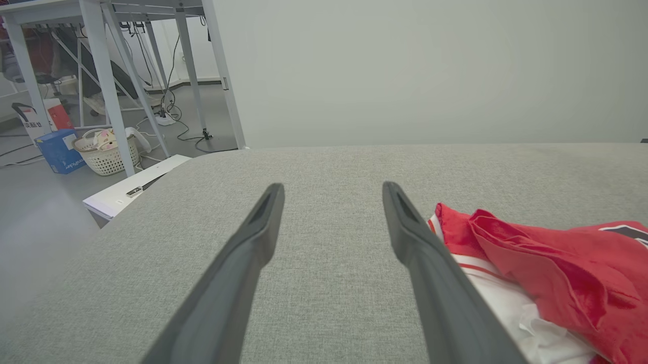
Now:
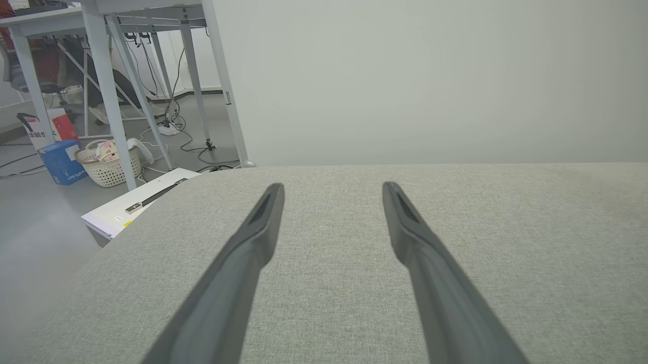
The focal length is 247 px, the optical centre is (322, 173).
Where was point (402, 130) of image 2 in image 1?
[395, 114]
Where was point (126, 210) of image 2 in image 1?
[127, 194]
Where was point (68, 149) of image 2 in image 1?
[65, 139]
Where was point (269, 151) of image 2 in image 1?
[266, 136]
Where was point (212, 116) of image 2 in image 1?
[208, 106]
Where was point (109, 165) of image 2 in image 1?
[107, 153]
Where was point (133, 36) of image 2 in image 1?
[127, 25]
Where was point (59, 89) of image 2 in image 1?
[53, 79]
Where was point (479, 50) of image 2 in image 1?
[468, 36]
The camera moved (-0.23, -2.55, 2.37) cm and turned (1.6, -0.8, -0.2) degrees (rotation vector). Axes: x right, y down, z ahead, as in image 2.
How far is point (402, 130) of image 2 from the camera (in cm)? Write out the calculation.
Match in image 1: (395, 114)
Lens distortion: small
With the camera's turn undone = (395, 114) rotated by (-1.6, 0.8, 0.2) degrees = (398, 121)
Parallax in y = 121 - 130 = -9 px, too small to triangulate
Estimated depth ≈ 59.7 cm
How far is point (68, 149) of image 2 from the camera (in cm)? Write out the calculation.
Match in image 1: (65, 139)
Lens distortion: too large to triangulate
Estimated depth ≈ 106.7 cm
